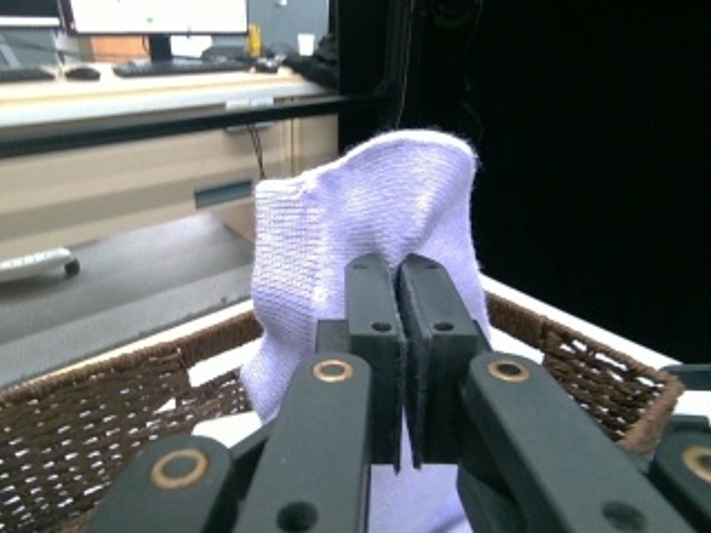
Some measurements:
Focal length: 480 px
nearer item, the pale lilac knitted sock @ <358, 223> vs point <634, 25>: The pale lilac knitted sock @ <358, 223>
